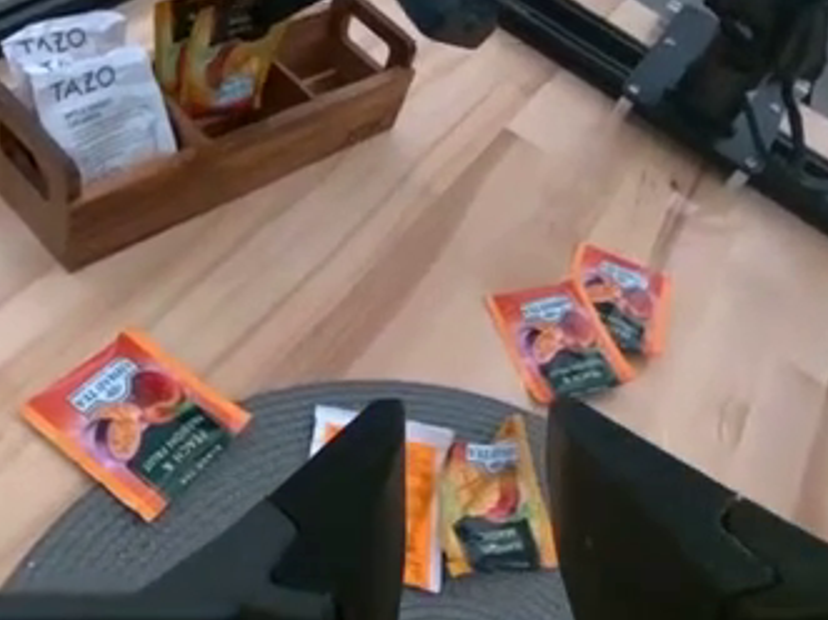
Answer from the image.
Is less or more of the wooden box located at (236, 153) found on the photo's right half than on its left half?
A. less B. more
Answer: A. less
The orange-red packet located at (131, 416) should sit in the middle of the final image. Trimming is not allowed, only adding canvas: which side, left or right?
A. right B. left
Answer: B. left
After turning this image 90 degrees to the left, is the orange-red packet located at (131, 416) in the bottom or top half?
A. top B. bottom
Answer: B. bottom
